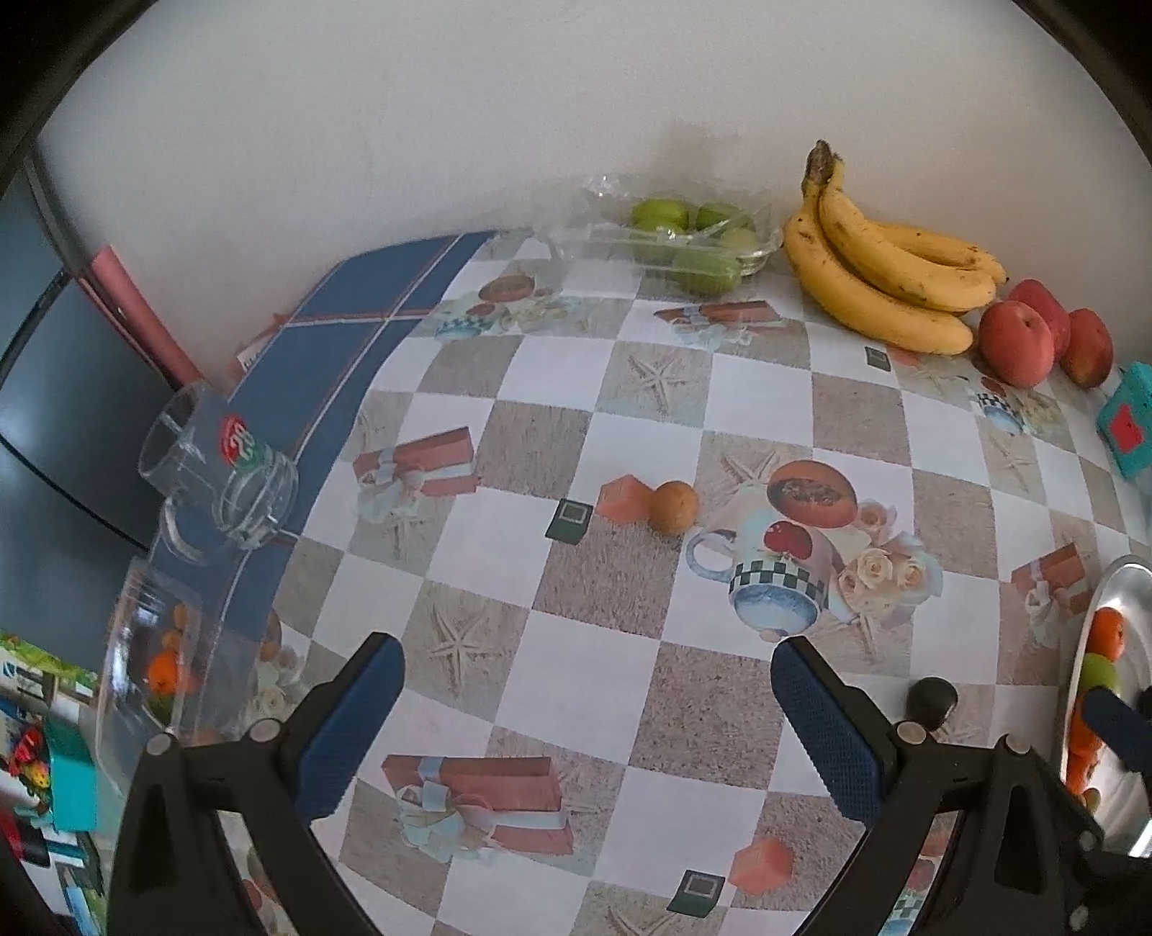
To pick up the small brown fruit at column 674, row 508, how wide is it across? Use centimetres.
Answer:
roughly 2.5 centimetres
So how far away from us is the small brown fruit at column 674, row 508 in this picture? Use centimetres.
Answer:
roughly 21.1 centimetres
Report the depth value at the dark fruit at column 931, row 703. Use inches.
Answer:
roughly 5.7 inches
